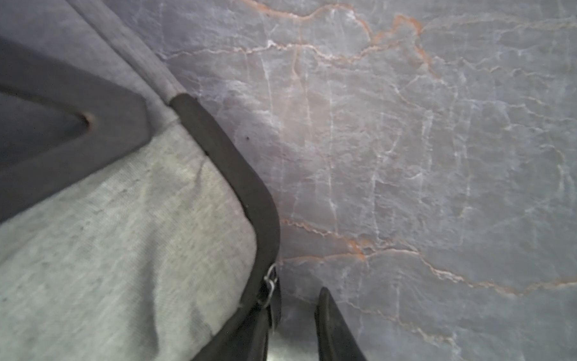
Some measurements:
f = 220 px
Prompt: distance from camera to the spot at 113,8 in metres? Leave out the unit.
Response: 0.103

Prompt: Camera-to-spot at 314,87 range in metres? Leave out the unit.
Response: 0.102

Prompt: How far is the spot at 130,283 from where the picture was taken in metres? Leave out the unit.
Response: 0.073

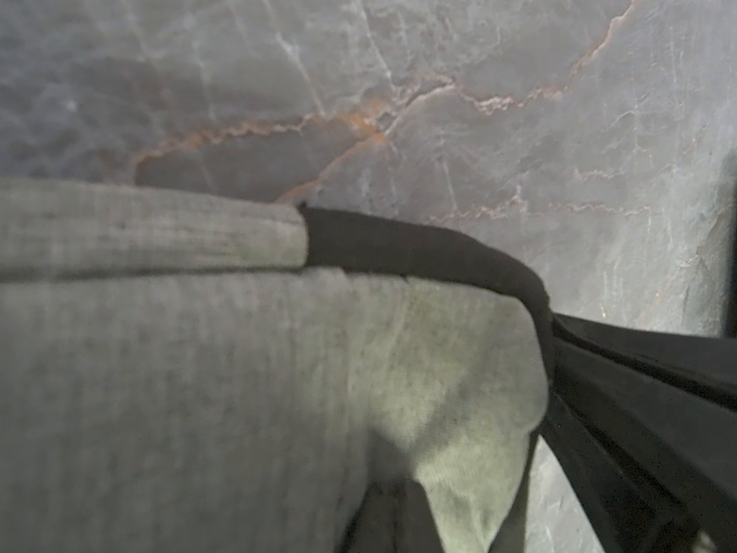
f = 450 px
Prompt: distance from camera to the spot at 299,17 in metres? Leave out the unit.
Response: 0.078

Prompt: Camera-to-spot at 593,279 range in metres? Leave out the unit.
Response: 0.163

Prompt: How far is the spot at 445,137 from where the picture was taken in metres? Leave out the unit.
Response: 0.105

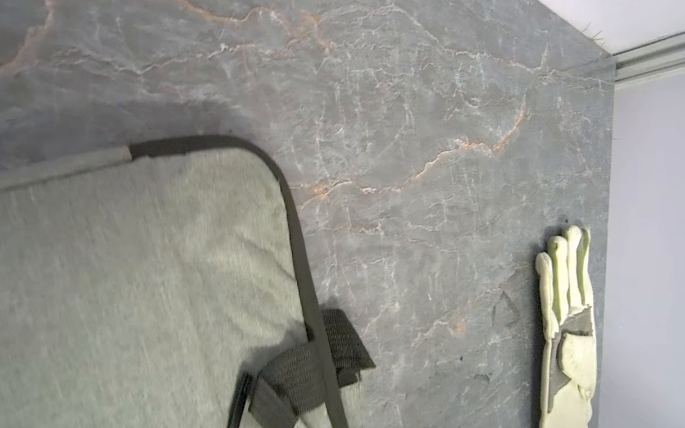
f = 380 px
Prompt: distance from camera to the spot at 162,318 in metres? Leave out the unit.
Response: 0.159

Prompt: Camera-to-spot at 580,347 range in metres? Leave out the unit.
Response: 0.461

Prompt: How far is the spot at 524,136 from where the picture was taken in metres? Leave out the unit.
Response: 0.418

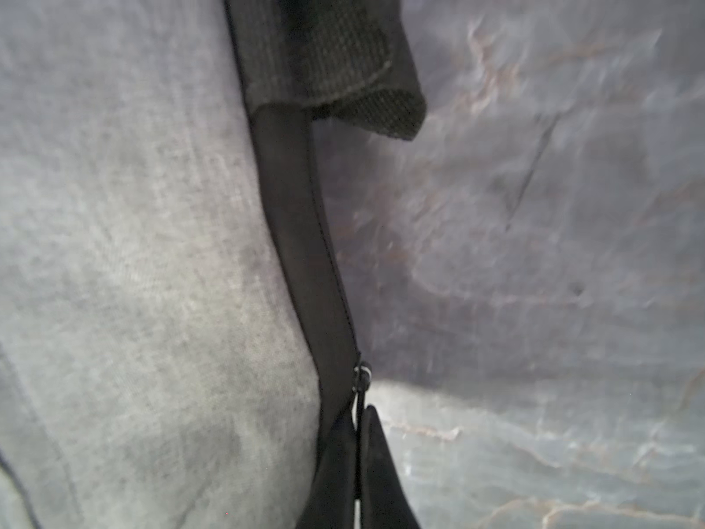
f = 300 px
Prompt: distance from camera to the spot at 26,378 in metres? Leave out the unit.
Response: 0.064

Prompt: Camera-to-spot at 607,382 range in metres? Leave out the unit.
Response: 0.106

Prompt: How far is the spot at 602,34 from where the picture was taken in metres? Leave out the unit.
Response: 0.083

